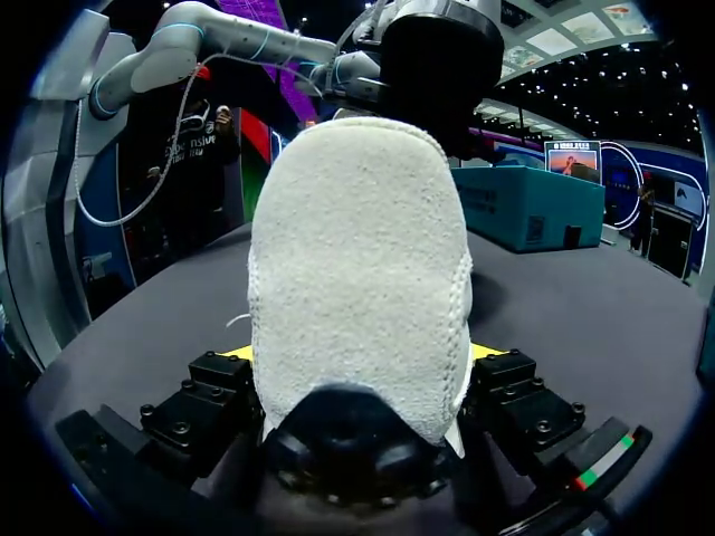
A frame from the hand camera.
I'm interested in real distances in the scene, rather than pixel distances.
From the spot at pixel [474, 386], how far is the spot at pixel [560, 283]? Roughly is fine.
Just about 26 cm.

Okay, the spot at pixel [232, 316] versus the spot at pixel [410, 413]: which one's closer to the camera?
I'd say the spot at pixel [410, 413].

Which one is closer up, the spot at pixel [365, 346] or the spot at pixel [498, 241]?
The spot at pixel [365, 346] is in front.

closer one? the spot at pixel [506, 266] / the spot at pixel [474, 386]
the spot at pixel [474, 386]

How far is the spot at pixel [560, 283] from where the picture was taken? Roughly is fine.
About 22 cm from the camera.

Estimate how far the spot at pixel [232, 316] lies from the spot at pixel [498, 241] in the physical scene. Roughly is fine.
approx 43 cm

